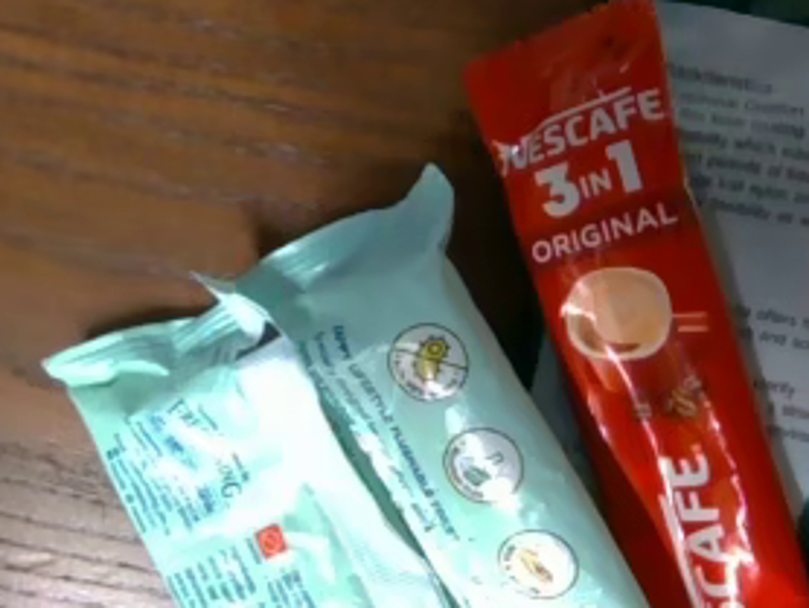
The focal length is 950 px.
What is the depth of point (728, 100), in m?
0.161
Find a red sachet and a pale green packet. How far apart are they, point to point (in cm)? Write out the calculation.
Red sachet: at (571, 103), depth ≈ 15.7 cm
Pale green packet: at (301, 580), depth ≈ 16.6 cm
Difference in the image plane ≈ 9.3 cm
Depth difference = 16.6 - 15.7 = 0.9 cm
Distance = √(difference in the image plane² + depth difference²) = √(9.3² + 0.9²) = 9.3 cm
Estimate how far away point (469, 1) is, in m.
0.174
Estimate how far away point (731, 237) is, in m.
0.160
